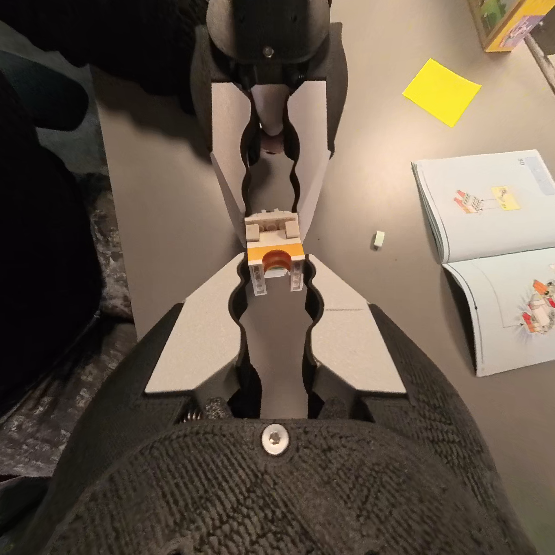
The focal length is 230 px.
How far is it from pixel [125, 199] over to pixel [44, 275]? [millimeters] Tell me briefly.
Roughly 111mm.
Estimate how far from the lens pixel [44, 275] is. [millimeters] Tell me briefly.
About 236mm.
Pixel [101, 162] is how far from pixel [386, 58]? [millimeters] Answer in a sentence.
It's about 1093mm.
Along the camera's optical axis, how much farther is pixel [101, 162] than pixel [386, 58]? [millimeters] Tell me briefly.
About 645mm further away.
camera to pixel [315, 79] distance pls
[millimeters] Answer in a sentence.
The depth is 144mm.
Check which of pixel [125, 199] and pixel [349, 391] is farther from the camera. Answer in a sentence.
That's pixel [125, 199].
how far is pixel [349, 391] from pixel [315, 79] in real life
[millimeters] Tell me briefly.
Just about 173mm.
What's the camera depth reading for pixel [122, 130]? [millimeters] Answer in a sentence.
The camera is 255mm from pixel [122, 130].
